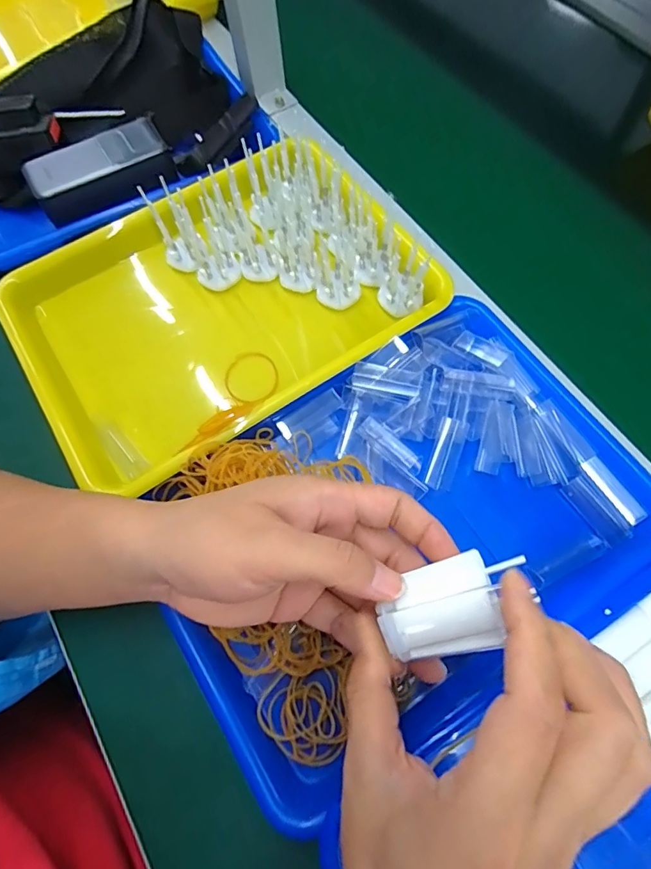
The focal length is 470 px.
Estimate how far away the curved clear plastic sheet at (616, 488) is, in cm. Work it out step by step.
Opposite edges: (587, 459), (641, 521)
Physical size ≈ 6.0 cm
Size in the image = √((641 − 587)² + (521 − 459)²) = 82 px
Depth = focal length × physical size ÷ size in the image = 470 × 6.0 ÷ 82 = 34.4 cm
